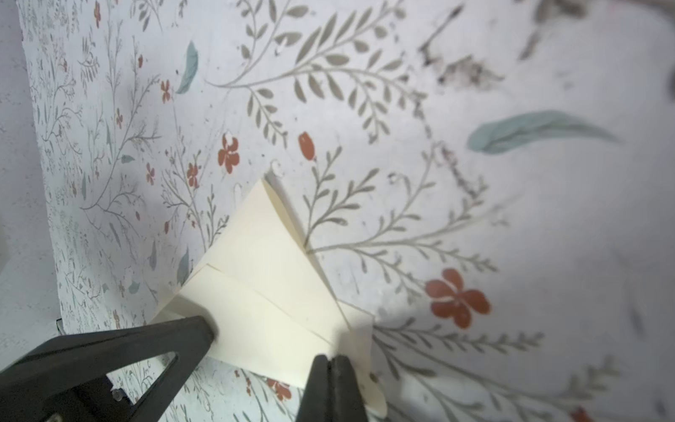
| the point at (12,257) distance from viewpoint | 50 cm |
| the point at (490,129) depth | 6 cm |
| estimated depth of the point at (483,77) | 6 cm |
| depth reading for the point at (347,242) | 9 cm |
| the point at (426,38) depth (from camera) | 7 cm |
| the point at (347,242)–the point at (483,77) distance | 5 cm |
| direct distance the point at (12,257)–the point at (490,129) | 77 cm |
